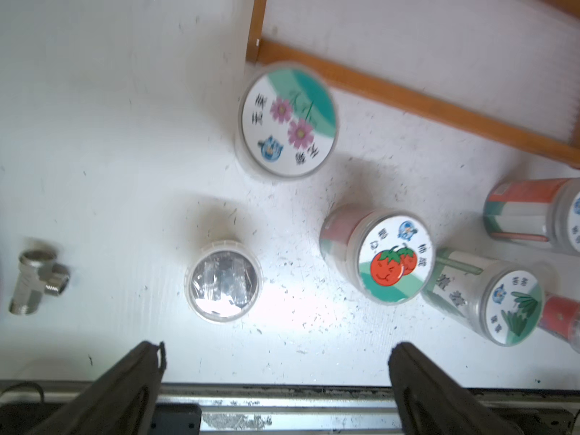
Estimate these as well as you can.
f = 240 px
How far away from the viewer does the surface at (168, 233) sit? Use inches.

Approximately 10.0 in.

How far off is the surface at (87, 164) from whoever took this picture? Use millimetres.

Approximately 228 mm.

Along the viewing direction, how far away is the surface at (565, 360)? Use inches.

Approximately 16.7 in.

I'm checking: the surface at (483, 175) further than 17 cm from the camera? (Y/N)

Y.

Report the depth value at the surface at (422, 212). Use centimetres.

Approximately 32.9 cm.

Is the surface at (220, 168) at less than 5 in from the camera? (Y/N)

N.

